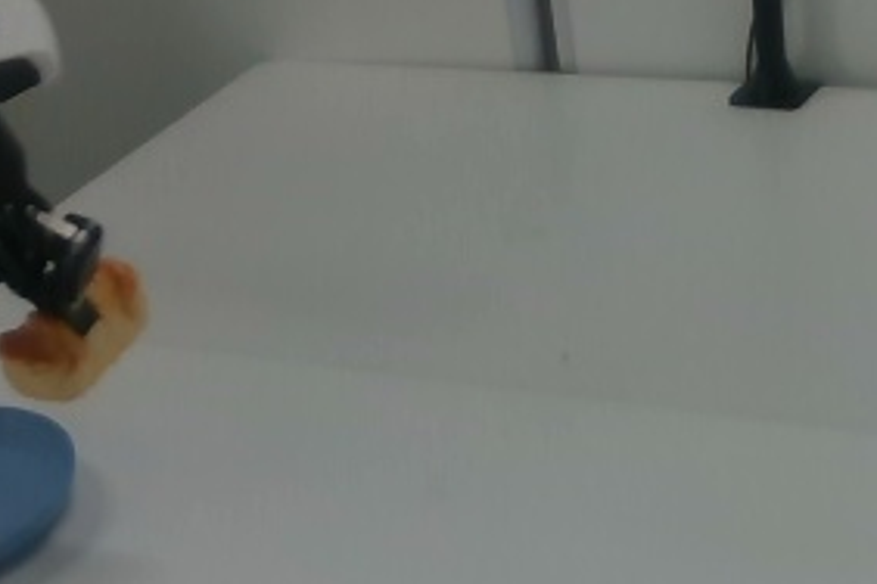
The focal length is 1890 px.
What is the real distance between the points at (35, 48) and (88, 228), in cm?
11.8
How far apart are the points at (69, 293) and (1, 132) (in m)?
0.109
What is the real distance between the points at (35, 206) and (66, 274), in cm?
4.4
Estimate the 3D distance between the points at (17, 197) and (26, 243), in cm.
3.5
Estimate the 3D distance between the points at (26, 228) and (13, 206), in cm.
1.6
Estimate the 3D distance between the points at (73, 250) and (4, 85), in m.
0.106
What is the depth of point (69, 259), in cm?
106.7
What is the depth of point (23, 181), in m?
1.053
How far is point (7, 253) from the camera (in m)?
1.077
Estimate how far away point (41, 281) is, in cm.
110.7
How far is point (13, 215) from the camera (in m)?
1.055
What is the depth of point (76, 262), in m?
1.070
